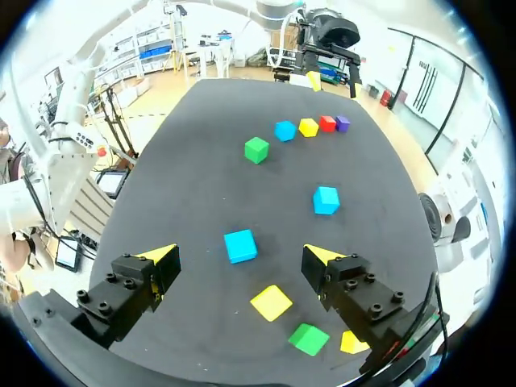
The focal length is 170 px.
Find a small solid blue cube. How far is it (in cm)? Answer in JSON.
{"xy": [240, 246], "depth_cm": 18.0}
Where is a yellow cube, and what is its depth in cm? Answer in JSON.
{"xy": [271, 302], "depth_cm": 14.3}
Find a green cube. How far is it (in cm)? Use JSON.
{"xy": [256, 148], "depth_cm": 27.6}
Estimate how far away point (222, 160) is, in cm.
29.9
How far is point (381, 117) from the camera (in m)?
2.37
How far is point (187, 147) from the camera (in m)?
0.32
